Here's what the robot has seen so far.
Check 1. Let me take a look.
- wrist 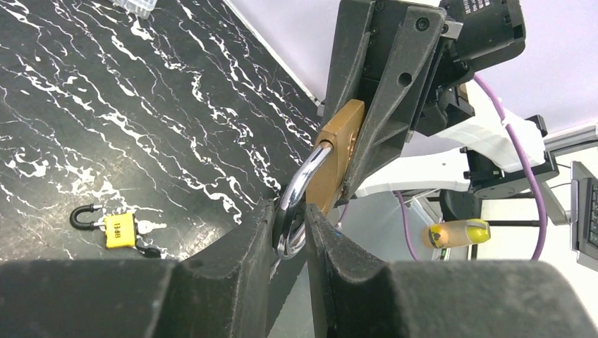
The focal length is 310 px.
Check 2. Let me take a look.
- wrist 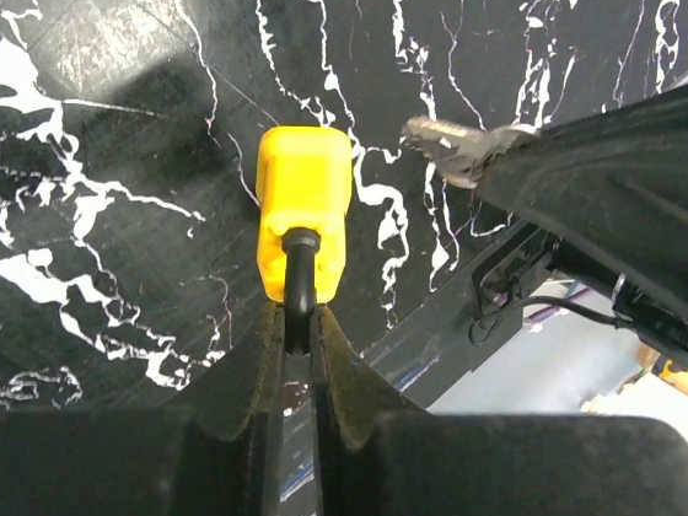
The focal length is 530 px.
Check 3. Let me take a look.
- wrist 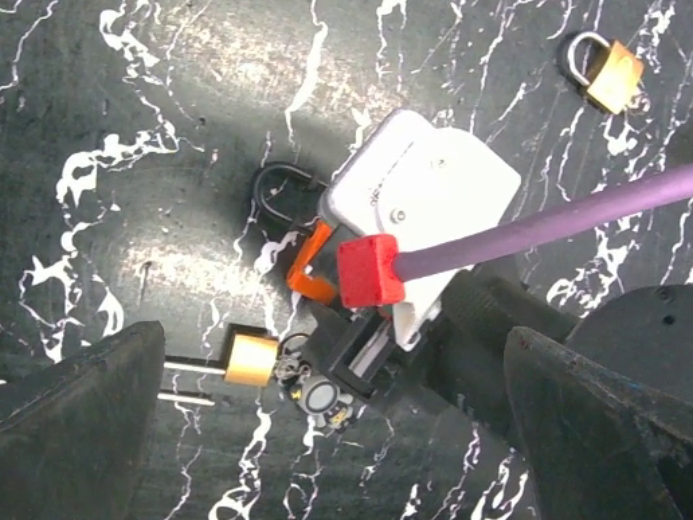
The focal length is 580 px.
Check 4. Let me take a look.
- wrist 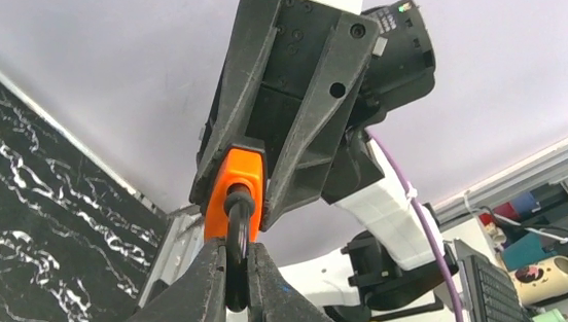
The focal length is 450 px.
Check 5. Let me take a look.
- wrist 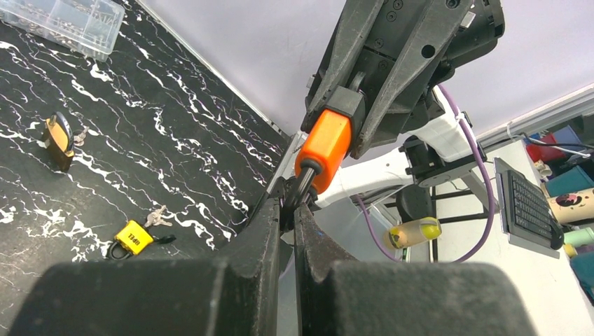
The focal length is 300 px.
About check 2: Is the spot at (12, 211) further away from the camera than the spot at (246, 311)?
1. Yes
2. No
2
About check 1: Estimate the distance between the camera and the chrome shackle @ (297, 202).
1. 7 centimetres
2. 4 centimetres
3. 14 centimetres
3
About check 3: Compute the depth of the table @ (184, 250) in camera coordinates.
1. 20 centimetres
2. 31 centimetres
2
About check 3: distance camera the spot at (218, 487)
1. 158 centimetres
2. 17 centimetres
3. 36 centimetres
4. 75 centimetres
3
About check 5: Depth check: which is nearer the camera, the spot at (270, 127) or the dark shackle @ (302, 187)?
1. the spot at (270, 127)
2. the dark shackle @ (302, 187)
2
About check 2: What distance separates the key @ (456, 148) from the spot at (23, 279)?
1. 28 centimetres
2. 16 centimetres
2
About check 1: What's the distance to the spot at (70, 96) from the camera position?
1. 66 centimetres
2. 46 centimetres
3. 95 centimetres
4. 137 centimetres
2
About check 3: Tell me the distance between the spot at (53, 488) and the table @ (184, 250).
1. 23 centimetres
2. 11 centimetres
1
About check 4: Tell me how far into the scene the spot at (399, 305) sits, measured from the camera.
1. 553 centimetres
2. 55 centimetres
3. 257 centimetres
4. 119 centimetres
2
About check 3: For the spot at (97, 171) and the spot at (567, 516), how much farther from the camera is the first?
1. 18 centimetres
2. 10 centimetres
1
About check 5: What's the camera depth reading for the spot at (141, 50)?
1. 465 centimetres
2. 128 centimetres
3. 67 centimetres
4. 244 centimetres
3
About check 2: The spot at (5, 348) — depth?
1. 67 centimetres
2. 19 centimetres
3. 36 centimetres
2
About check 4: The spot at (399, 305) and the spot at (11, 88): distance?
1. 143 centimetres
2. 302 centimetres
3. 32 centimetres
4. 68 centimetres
4
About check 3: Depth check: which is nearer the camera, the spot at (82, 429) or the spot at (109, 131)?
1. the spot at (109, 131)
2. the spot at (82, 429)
2
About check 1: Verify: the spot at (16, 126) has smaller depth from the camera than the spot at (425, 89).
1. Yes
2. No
2
